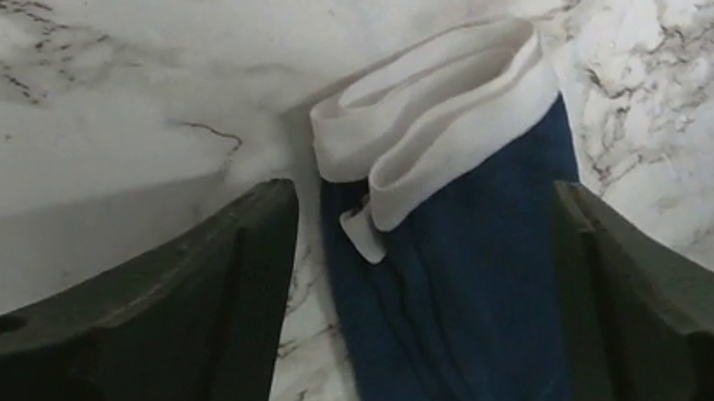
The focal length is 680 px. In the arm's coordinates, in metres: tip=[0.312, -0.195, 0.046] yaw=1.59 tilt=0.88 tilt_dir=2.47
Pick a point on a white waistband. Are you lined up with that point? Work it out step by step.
White waistband: pixel (429, 113)
Where the gripper would land, going straight down: (374, 176)
Offset right in the picture ≈ 0.016 m
Offset up in the picture ≈ 0.013 m
Picture right, in the arm's axes = (cos(yaw), sin(yaw)) = (cos(1.59), sin(1.59)) = (-0.019, 1.000)
Picture up, in the arm's axes = (-sin(yaw), cos(yaw)) = (-1.000, -0.019)
Move = offset right * picture right + offset up * picture up = 0.016 * (-0.019, 1.000) + 0.013 * (-1.000, -0.019) = (-0.013, 0.016) m
New position = tip + move = (0.312, -0.195) + (-0.013, 0.016) = (0.299, -0.179) m
Distance to move = sqrt((-0.013)^2 + 0.016^2) = 0.021 m
Lined up (within 0.02 m)? 0.021 >= 0.02, so no
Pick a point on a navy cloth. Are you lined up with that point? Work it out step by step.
Navy cloth: pixel (452, 330)
Where the gripper would land, going straight down: (374, 176)
Offset right in the picture ≈ 0.021 m
Offset up in the picture ≈ -0.048 m
Picture right, in the arm's axes = (cos(yaw), sin(yaw)) = (cos(1.59), sin(1.59)) = (-0.019, 1.000)
Picture up, in the arm's axes = (-sin(yaw), cos(yaw)) = (-1.000, -0.019)
Move = offset right * picture right + offset up * picture up = 0.021 * (-0.019, 1.000) + (-0.048) * (-1.000, -0.019) = (0.048, 0.022) m
New position = tip + move = (0.312, -0.195) + (0.048, 0.022) = (0.360, -0.173) m
Distance to move = sqrt(0.048^2 + 0.022^2) = 0.053 m
Lined up (within 0.02 m)? 0.053 >= 0.02, so no
